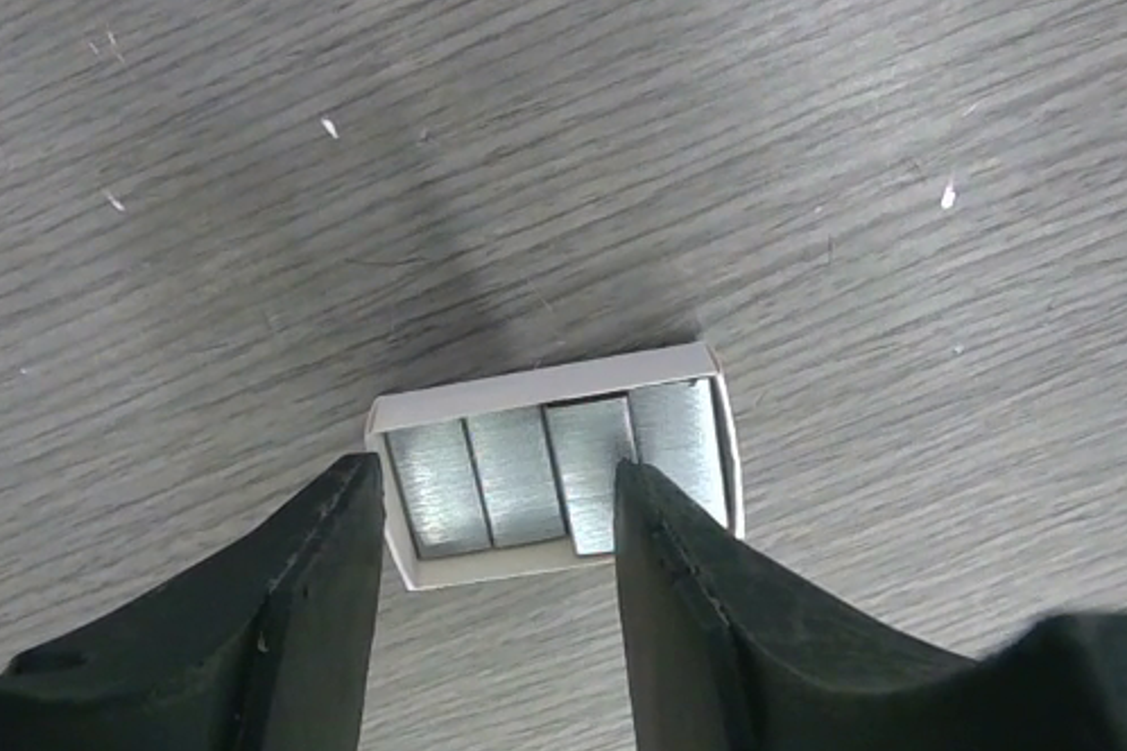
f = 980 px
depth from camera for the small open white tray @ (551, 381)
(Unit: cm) About 15.4 centimeters
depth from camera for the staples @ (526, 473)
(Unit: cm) About 15.4 centimeters
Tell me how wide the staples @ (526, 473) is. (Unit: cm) About 1.2 centimeters
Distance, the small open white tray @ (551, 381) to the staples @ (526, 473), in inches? About 0.6 inches
